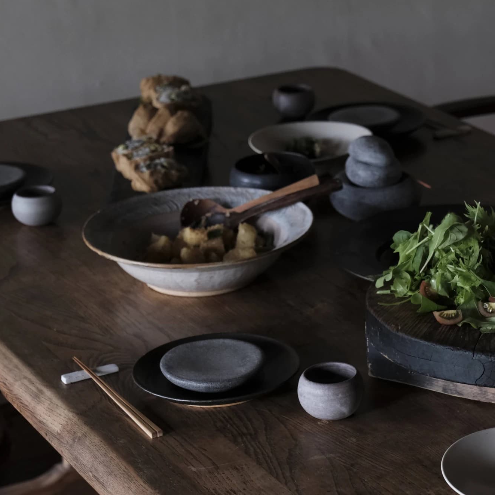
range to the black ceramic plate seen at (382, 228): 2253 mm
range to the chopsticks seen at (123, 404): 1848 mm
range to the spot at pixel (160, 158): 2531 mm
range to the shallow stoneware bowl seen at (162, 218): 2300 mm
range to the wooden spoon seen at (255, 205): 2264 mm
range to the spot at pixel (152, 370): 1909 mm
